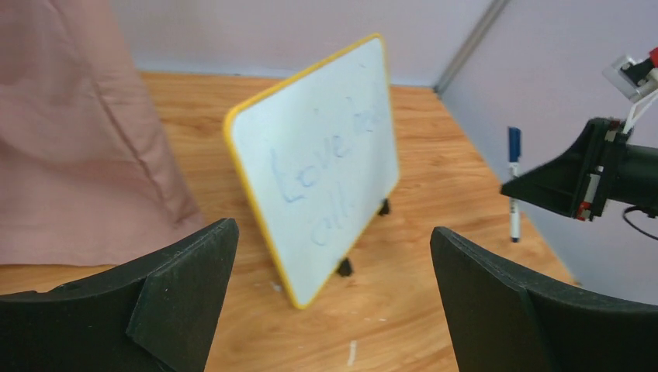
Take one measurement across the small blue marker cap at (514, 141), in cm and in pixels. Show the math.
Physical size ≈ 4.2 cm
Endpoints: (514, 127), (514, 162)
Size in the image = 162 - 127 = 35 px
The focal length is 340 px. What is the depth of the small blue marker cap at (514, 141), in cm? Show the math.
Distance from the camera = focal length * physical size / size in the image = 340 * 4.2 / 35 = 40.8 cm
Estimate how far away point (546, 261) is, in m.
0.710
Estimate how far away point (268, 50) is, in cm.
73.2
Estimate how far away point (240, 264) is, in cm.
47.9
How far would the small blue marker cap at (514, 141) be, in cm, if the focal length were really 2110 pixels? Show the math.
Distance from the camera = focal length * physical size / size in the image = 2110 * 4.2 / 35 = 253.2 cm
